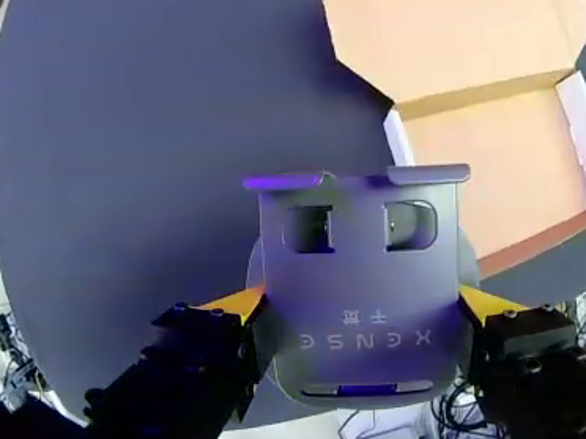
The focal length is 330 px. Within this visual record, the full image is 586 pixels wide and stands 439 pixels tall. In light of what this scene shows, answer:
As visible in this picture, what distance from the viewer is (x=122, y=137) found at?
0.293m

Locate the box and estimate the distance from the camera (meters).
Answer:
(504,167), 0.247 meters

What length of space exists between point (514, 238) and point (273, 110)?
0.242 meters

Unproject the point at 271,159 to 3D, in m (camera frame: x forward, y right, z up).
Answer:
(0.274, -0.018, 0.049)

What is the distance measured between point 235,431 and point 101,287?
1.097 metres

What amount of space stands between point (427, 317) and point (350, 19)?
202 mm

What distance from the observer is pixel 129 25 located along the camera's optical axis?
0.289 meters

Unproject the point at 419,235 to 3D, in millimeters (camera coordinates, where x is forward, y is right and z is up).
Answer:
(89, 35, -5)

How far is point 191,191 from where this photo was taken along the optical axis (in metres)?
0.285

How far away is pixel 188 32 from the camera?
0.917 feet

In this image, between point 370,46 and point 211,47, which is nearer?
point 370,46

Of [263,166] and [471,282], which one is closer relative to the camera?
[471,282]

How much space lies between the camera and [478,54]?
0.202 m

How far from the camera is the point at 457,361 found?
0.297 feet

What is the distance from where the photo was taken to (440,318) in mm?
88

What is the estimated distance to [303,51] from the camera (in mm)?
267

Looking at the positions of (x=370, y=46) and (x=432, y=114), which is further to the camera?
(x=432, y=114)

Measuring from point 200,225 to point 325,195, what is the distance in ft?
0.702
